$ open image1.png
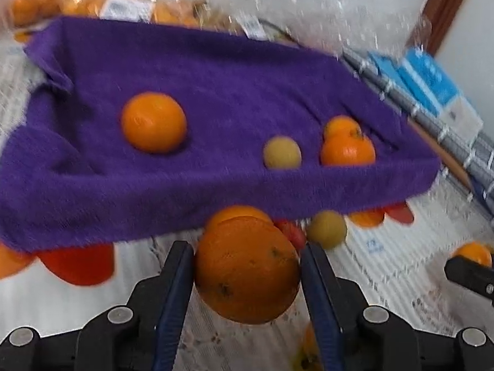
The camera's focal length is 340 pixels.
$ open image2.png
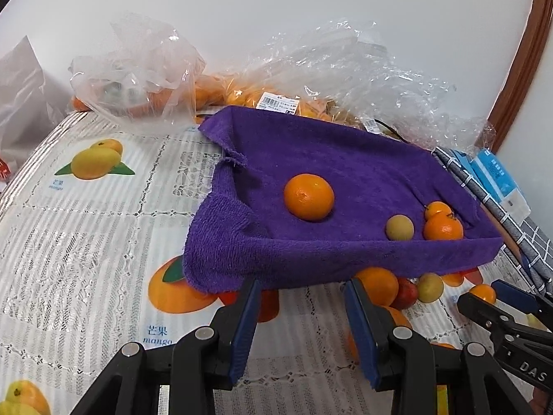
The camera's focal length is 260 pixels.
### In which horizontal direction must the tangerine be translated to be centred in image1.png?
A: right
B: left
A

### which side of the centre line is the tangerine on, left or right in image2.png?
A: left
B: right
B

